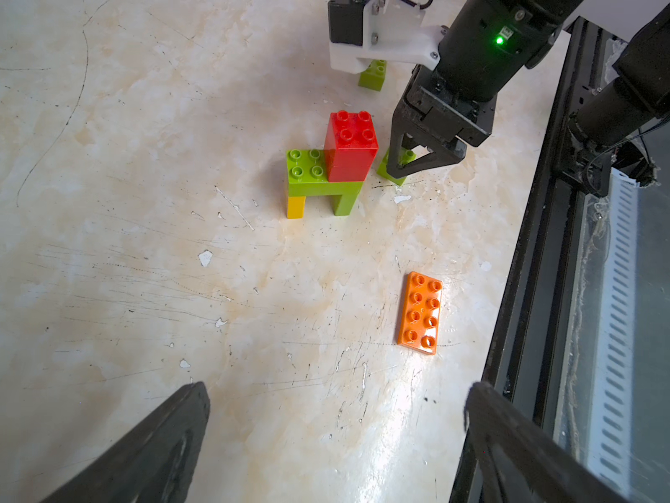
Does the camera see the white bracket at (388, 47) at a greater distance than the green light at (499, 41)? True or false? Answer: true
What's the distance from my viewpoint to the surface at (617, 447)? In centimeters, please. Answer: 24.8 cm
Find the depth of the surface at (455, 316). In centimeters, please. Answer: 26.8 cm
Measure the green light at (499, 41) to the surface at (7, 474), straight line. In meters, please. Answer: 0.402 m
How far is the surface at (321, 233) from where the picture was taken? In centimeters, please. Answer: 27.3 cm
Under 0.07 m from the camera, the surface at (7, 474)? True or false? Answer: false
